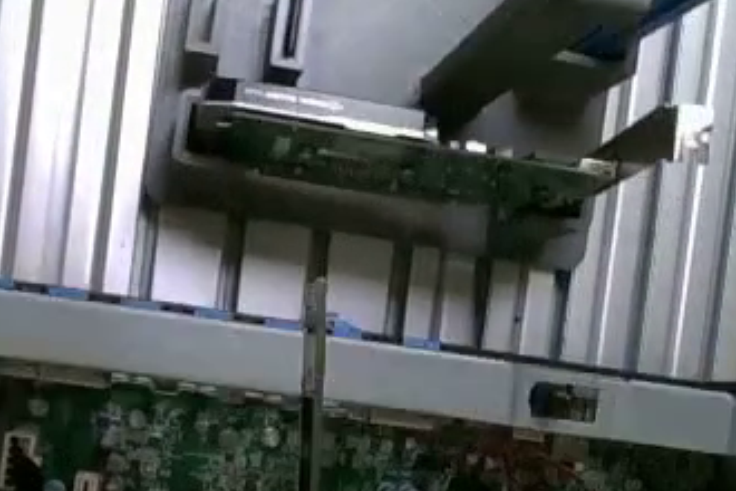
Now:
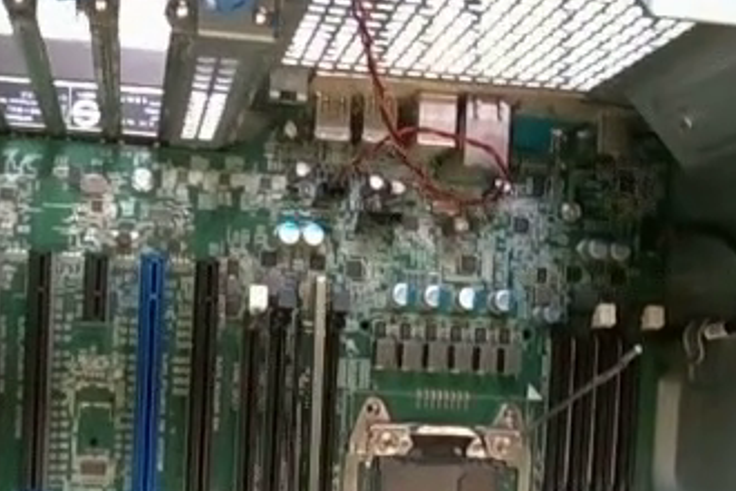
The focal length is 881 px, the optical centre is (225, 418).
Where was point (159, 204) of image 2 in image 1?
[283, 458]
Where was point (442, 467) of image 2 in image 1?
out of view
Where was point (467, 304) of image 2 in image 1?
out of view
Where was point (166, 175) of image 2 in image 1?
[290, 434]
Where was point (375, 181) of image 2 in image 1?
[471, 458]
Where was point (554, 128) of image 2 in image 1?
hidden
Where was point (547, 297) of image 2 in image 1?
out of view
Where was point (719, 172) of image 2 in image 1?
out of view
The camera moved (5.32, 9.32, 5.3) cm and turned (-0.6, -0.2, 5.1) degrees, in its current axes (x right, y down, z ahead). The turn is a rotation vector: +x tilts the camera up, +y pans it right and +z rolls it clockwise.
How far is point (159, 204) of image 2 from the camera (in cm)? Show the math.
Match in image 1: (283, 458)
Lens distortion: small
With the camera's turn undone = (283, 458) rotated by (0.6, 0.2, -5.1) degrees = (289, 443)
Shift in y = 443 - 204 = 239 px
Pixels from centre = 443 - 418 = 25 px
Depth = (focal length × move down - pixels from centre × move ahead) / shift = (881 × 9.32 - 25 × 5.3) / 239 = (8210.92 - 132.5) / 239 = 8078.42 / 239 = 33.8 cm
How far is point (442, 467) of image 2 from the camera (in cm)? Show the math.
Match in image 1: out of view, so can't triangulate
Depth by eye ≈ 35.1 cm
